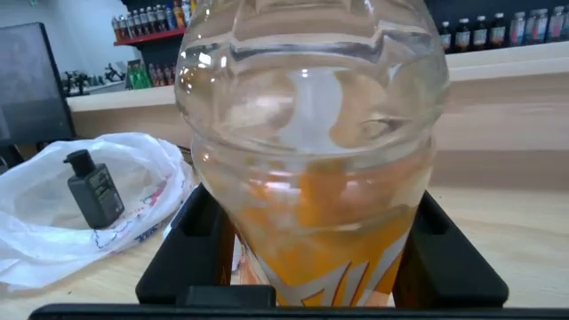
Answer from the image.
> Length of the dark pump bottle at 92,185 (longest side), in metres?
approx. 0.140 metres
